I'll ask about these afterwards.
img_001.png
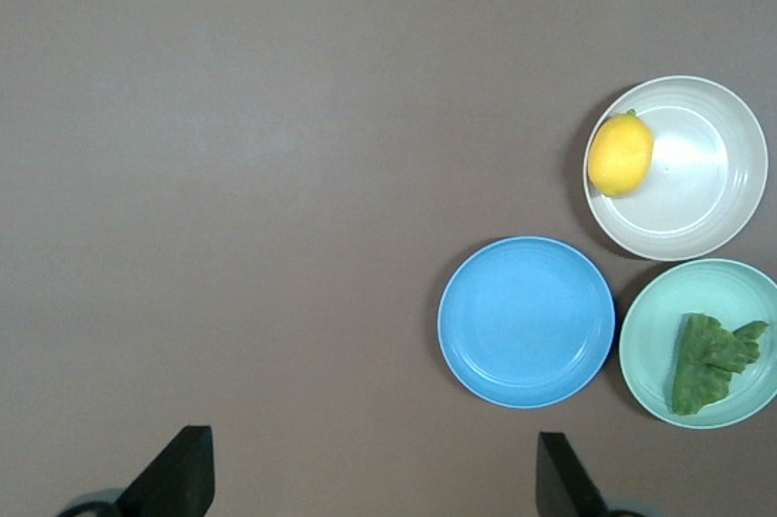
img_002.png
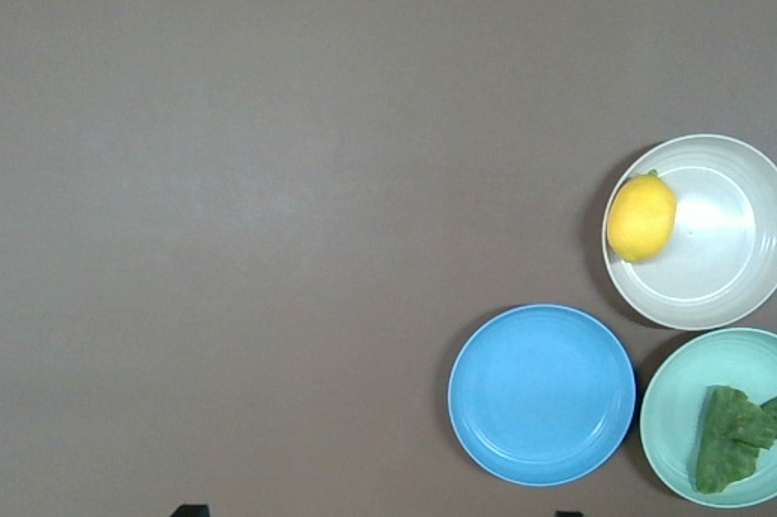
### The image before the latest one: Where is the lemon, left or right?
Right.

